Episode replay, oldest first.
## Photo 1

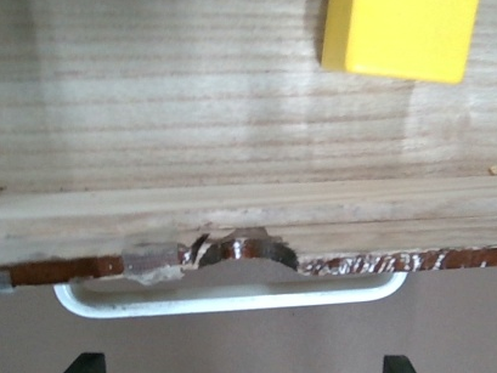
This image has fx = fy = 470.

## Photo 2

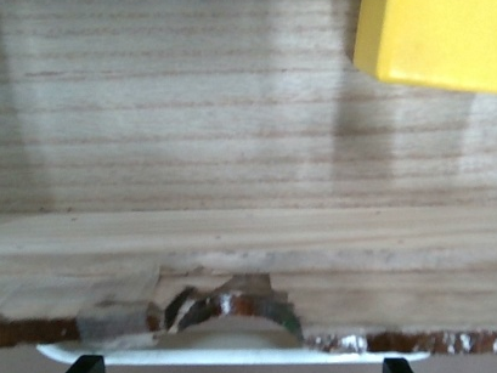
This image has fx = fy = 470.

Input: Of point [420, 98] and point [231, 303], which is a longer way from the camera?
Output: point [420, 98]
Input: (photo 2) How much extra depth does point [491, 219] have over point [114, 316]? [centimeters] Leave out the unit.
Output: 3.7
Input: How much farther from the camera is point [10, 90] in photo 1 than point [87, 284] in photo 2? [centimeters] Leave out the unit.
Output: 6.8
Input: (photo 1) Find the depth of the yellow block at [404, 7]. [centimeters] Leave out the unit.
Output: 17.6
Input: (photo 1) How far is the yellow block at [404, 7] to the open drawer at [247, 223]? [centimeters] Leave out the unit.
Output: 10.6
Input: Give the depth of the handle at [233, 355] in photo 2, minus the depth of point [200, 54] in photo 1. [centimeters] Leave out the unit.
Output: -4.4
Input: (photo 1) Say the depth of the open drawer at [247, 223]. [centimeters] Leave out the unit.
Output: 20.4
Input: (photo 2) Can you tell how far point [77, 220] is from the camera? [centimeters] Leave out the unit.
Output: 18.9
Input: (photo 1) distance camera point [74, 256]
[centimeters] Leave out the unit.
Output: 17.4
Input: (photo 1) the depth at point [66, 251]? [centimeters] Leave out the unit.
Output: 18.0
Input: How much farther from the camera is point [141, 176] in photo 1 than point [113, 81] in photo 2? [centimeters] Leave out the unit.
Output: 5.2
